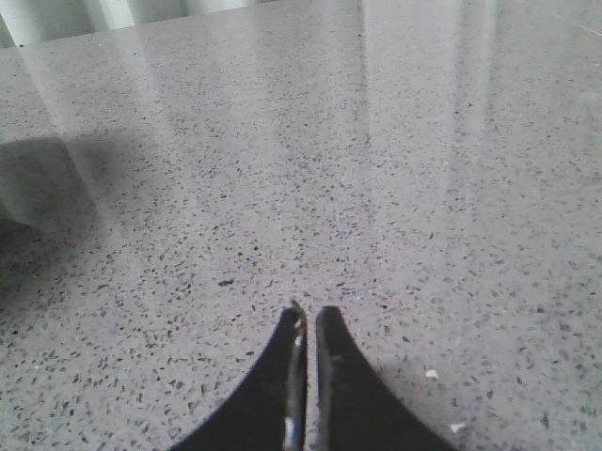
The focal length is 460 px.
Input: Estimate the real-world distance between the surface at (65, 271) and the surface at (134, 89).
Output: roughly 9.1 inches
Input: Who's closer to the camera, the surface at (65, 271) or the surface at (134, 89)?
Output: the surface at (65, 271)
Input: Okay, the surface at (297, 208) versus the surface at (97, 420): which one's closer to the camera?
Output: the surface at (97, 420)
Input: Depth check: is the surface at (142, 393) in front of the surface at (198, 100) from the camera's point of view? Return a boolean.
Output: true
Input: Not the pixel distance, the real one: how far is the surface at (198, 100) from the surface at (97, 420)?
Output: roughly 10.4 inches
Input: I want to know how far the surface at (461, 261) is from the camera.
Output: roughly 7.4 inches
